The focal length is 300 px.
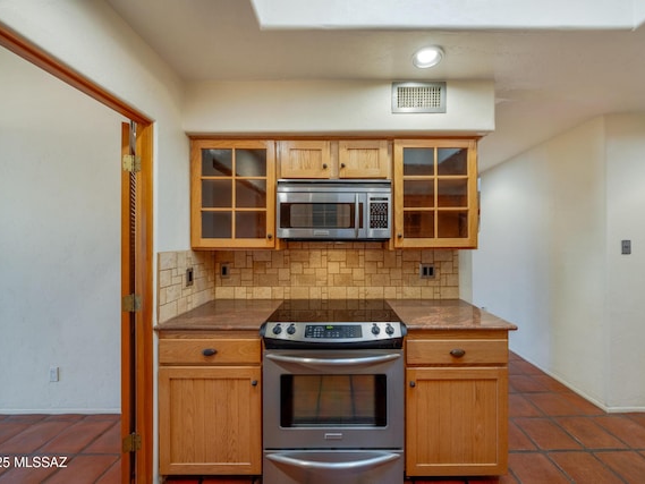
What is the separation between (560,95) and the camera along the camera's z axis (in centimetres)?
206

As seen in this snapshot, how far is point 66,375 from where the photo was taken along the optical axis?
239 cm

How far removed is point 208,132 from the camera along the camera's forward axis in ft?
6.55

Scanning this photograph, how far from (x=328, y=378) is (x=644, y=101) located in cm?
294

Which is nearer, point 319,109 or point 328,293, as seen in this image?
point 319,109

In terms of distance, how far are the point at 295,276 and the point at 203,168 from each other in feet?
3.28

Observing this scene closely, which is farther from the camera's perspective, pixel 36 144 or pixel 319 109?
pixel 36 144

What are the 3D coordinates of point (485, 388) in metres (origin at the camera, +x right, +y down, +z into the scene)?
(0.89, 0.79, 1.63)

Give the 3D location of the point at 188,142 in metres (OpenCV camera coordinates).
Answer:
(-0.89, -0.66, 2.05)

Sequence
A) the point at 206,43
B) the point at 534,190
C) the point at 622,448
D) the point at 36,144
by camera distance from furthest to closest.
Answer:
the point at 534,190 → the point at 36,144 → the point at 622,448 → the point at 206,43

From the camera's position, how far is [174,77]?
1.87 m

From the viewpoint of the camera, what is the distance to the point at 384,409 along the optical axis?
1.62 meters

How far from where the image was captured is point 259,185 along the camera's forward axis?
6.70 ft

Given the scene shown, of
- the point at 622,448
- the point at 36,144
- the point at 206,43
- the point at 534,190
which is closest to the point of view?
the point at 206,43

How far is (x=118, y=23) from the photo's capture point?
140 centimetres

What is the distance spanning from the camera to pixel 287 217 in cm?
200

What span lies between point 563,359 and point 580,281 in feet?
2.57

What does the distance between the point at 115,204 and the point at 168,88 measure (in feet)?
3.52

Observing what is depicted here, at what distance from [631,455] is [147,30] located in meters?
3.69

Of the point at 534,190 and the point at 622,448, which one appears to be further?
the point at 534,190

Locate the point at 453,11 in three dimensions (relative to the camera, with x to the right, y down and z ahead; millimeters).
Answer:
(625, -1092, 1429)

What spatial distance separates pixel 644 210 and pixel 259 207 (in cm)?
298

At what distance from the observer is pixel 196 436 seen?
167cm
